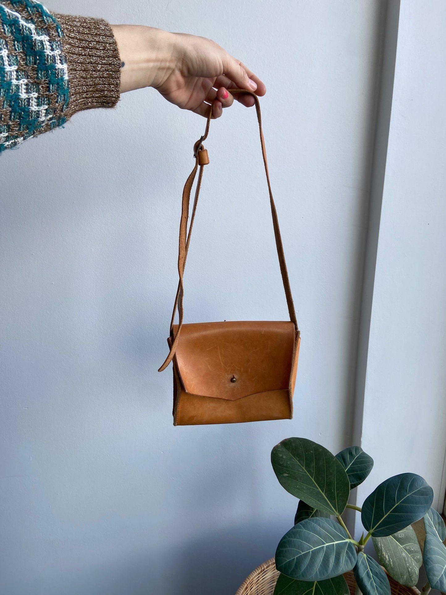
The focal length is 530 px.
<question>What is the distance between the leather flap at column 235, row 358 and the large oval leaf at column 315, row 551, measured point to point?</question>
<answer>262 mm</answer>
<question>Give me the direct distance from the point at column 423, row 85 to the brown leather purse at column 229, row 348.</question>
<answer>475 mm</answer>
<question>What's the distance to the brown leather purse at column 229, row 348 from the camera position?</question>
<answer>743 mm</answer>
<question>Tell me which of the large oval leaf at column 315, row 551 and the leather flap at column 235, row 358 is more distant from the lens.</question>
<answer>the leather flap</answer>
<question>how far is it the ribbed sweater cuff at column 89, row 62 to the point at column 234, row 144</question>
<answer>290 mm</answer>
